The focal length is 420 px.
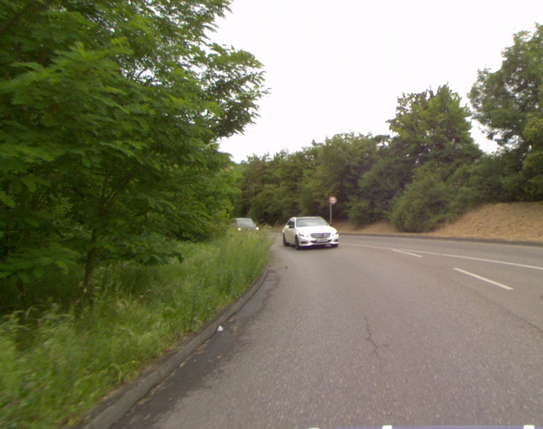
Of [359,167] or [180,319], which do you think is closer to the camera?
[180,319]

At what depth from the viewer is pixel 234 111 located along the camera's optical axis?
785 centimetres

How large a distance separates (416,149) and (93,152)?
1004 inches

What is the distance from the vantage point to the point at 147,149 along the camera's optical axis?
646 cm

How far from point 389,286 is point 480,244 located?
9244mm

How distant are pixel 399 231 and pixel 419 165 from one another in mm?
4932

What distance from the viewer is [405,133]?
1061 inches

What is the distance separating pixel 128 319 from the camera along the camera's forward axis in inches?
199

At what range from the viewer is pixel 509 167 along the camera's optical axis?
19546 millimetres

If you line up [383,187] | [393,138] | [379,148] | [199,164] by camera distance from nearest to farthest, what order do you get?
[199,164] → [383,187] → [393,138] → [379,148]

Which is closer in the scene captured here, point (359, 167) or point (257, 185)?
point (359, 167)

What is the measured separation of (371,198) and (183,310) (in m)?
26.7

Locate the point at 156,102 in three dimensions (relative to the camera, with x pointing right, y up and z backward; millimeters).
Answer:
(-1209, 1283, -5378)

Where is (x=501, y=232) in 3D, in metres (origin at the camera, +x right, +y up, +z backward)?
(10.45, -0.85, -17.16)

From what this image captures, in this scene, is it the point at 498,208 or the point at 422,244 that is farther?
the point at 498,208

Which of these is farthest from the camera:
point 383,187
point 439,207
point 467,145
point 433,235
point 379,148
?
point 379,148

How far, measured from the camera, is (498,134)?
2145 cm

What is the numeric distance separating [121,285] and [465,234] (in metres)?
16.0

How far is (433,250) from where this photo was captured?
14.5 m

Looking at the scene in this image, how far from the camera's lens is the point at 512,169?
20.8 metres

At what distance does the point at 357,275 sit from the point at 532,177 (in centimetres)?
1419

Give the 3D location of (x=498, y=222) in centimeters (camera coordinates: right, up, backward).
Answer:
(1097, -39, -1831)

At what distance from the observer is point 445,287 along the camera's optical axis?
25.8 feet
